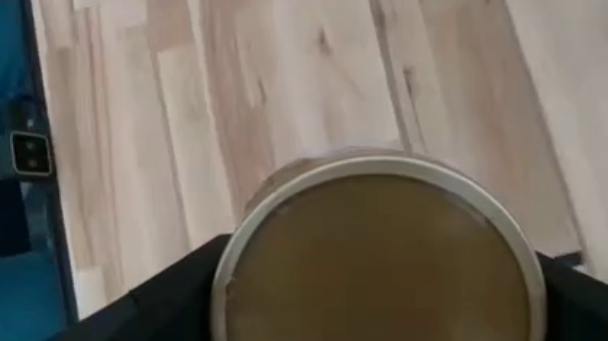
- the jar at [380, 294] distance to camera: 0.081 metres
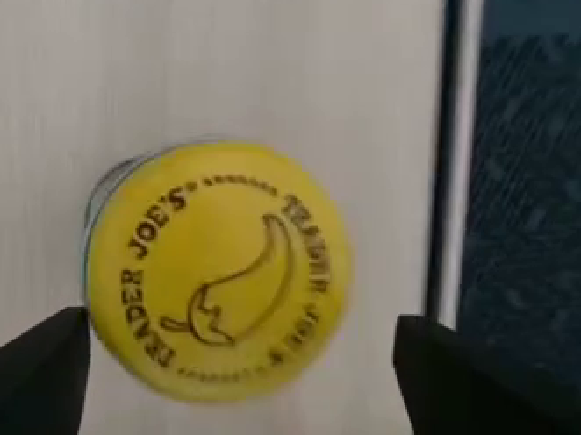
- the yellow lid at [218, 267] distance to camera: 0.093 metres
